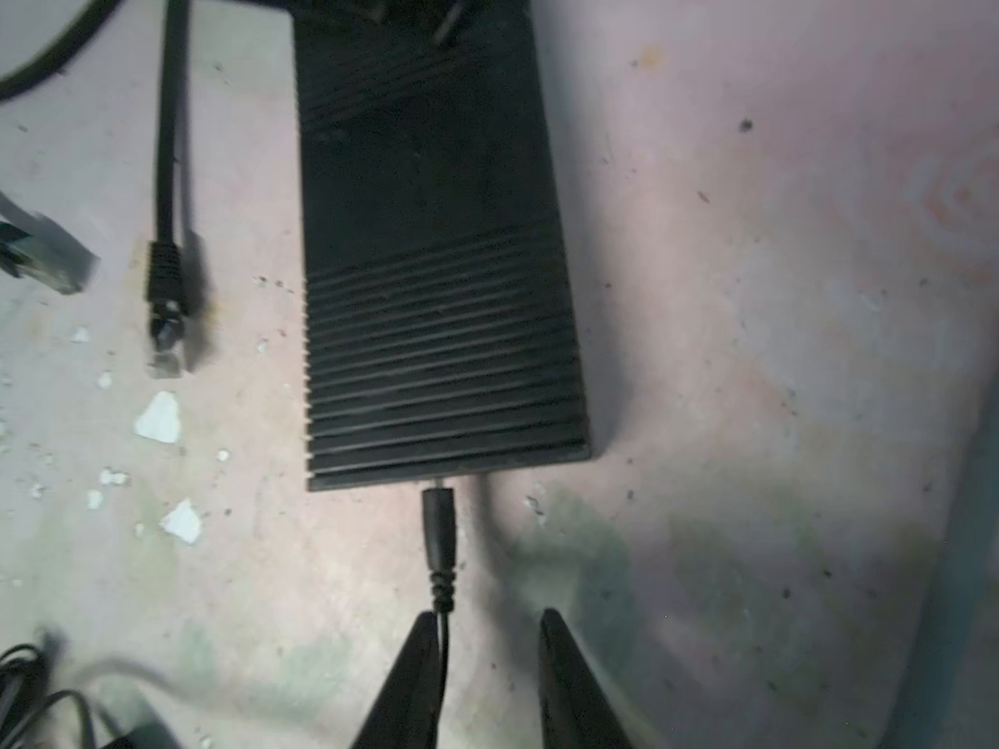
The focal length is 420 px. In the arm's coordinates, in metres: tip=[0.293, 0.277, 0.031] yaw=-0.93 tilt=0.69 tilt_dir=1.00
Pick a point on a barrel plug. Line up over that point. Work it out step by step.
Barrel plug: at (438, 525)
Spot straight below the gripper: (495, 609)
Offset right in the picture ≈ -0.010 m
Offset up in the picture ≈ 0.021 m
Picture right, in the arm's axes = (cos(yaw), sin(yaw)) = (cos(-0.93), sin(-0.93)) = (0.598, -0.802)
Picture up, in the arm's axes = (-sin(yaw), cos(yaw)) = (0.802, 0.598)
Move = offset right × picture right + offset up × picture up = -0.010 × (0.598, -0.802) + 0.021 × (0.802, 0.598) = (0.011, 0.021) m
New position = tip + move = (0.293, 0.277) + (0.011, 0.021) = (0.304, 0.298) m
Distance to move = √(0.011² + 0.021²) = 0.024 m
Lined up before the move (within 0.02 m)? 0.024 ≥ 0.02, so no
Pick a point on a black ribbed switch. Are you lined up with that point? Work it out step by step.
Black ribbed switch: at (442, 292)
Spot straight below the gripper: (495, 609)
Offset right in the picture ≈ -0.005 m
Offset up in the picture ≈ 0.072 m
Picture right, in the arm's axes = (cos(yaw), sin(yaw)) = (cos(-0.93), sin(-0.93)) = (0.598, -0.802)
Picture up, in the arm's axes = (-sin(yaw), cos(yaw)) = (0.802, 0.598)
Move = offset right × picture right + offset up × picture up = -0.005 × (0.598, -0.802) + 0.072 × (0.802, 0.598) = (0.055, 0.047) m
New position = tip + move = (0.293, 0.277) + (0.055, 0.047) = (0.348, 0.324) m
Distance to move = √(0.055² + 0.047²) = 0.072 m
Lined up (within 0.02 m)? 0.072 ≥ 0.02, so no
